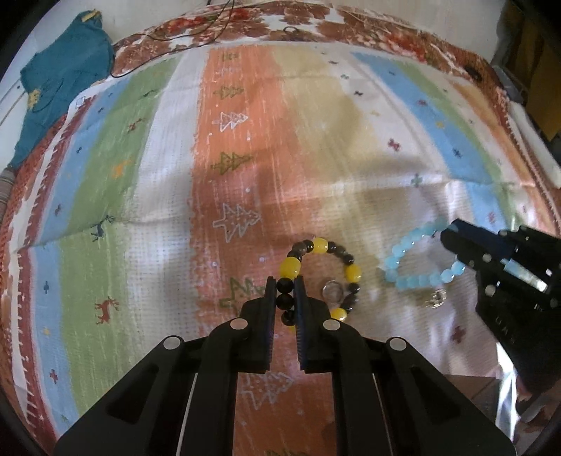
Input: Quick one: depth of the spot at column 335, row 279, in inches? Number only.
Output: 7
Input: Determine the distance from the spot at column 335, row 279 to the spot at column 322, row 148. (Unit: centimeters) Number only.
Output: 13
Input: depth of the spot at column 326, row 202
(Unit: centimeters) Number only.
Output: 19
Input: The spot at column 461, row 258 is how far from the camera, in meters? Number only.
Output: 0.12
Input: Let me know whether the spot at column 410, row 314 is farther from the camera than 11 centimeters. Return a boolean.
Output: True
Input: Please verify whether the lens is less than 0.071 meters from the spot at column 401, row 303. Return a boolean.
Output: False
